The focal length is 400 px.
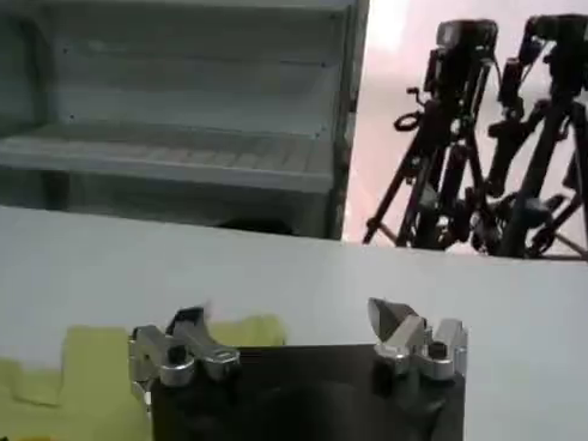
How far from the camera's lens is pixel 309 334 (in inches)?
11.58

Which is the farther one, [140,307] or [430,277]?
[430,277]

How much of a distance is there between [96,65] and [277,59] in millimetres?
557

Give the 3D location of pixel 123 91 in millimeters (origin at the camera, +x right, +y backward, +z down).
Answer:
(-526, -1214, -397)

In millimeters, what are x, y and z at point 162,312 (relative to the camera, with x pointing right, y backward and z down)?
(-103, -307, 72)

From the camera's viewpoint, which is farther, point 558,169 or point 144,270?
point 558,169

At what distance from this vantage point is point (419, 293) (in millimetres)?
356

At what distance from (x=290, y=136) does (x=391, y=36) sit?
403 mm

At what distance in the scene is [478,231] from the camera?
1.060m

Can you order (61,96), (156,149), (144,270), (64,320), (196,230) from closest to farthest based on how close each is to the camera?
1. (64,320)
2. (144,270)
3. (196,230)
4. (156,149)
5. (61,96)

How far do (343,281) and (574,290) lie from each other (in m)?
0.220

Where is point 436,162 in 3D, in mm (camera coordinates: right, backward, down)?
(340, -957, -138)

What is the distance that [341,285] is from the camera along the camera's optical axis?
0.359m

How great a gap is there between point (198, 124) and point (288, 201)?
0.369m

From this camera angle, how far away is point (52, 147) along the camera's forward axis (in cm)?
98.8

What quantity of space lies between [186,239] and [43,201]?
1.078 metres

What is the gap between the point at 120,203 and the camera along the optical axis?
1321mm

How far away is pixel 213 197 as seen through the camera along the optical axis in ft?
4.218

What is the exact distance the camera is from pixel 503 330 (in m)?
0.314

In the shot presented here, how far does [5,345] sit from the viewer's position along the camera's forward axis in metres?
0.263

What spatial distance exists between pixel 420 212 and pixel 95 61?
1047 mm

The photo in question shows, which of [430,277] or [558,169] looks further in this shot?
[558,169]

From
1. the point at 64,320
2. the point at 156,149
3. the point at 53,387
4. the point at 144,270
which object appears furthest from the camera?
the point at 156,149
